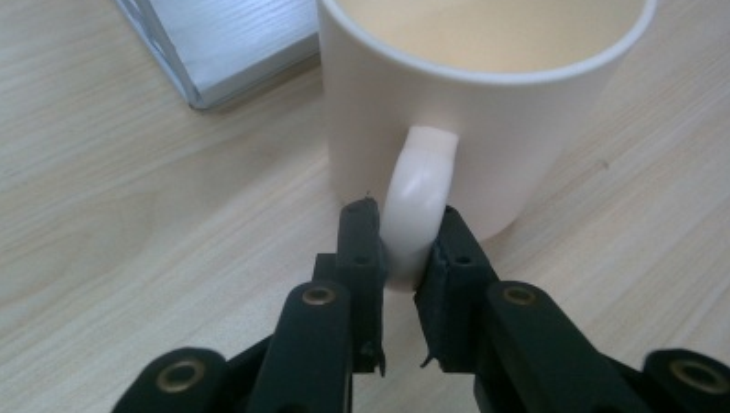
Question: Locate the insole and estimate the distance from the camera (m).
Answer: I don't see the insole anywhere in the frame.

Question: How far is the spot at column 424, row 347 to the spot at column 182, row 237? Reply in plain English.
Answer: It comes to 0.105 m.

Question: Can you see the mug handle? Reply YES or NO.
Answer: YES

